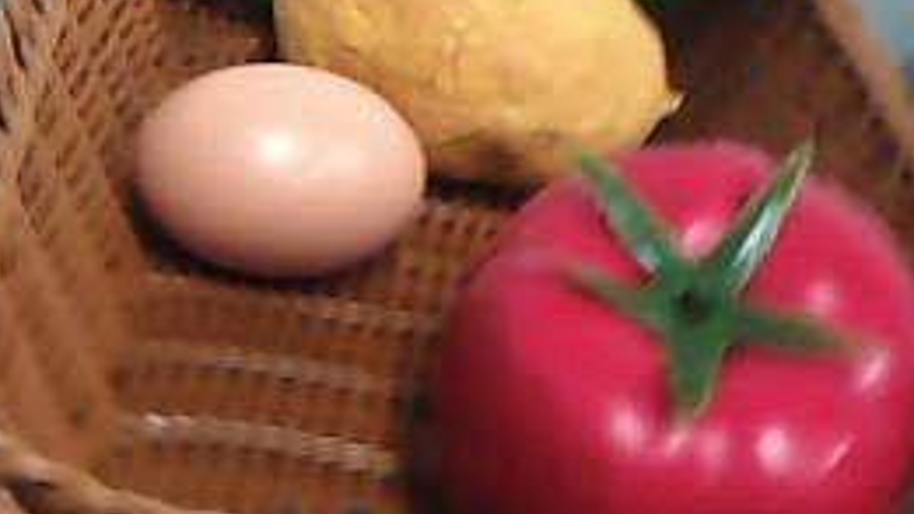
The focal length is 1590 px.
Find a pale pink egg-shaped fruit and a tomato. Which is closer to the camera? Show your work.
Pale pink egg-shaped fruit: pixel (281, 169), depth ≈ 30.7 cm
Tomato: pixel (677, 389), depth ≈ 23.2 cm
Compare the depths: 23.2 < 30.7
Answer: tomato
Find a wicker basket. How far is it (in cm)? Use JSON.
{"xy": [96, 414], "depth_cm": 28.1}
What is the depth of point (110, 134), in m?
0.324
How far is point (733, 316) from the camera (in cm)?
23.8
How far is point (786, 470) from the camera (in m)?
0.230
